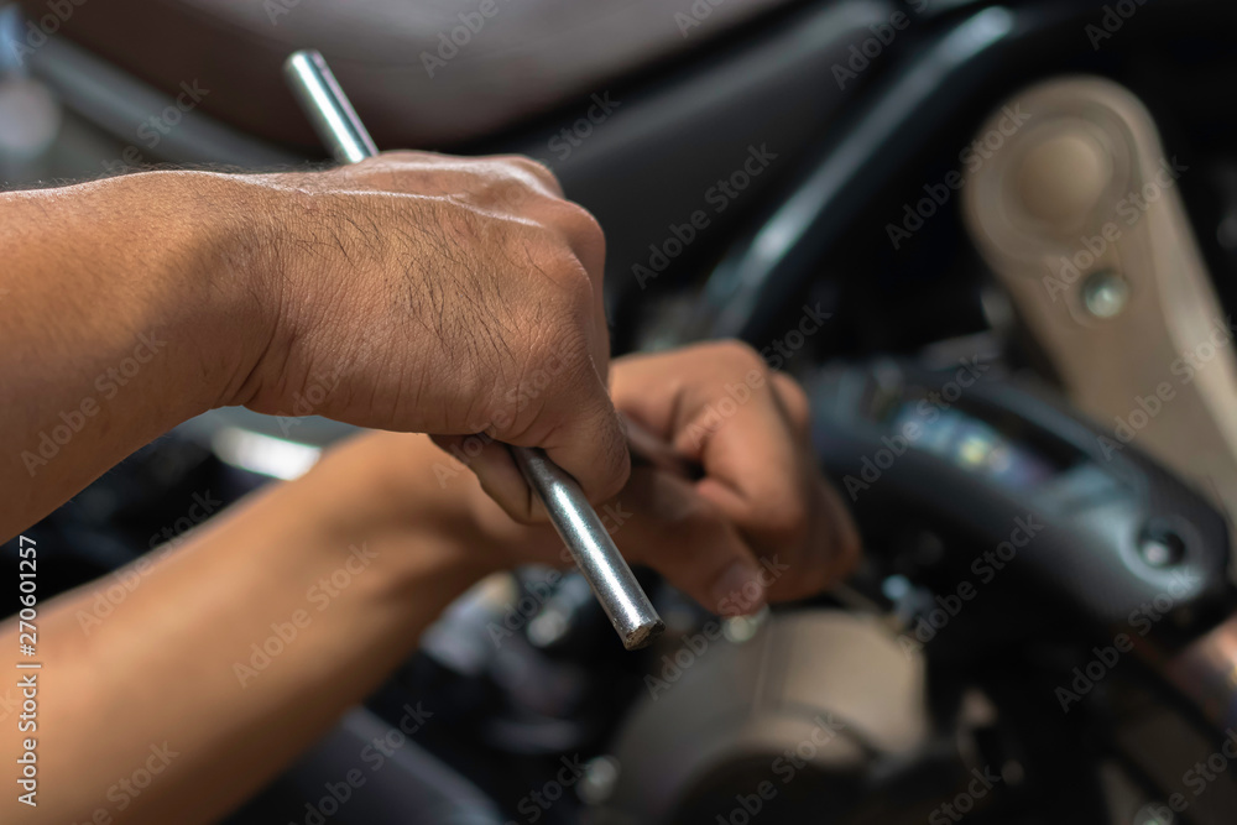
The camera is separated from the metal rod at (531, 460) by 51.5 cm.
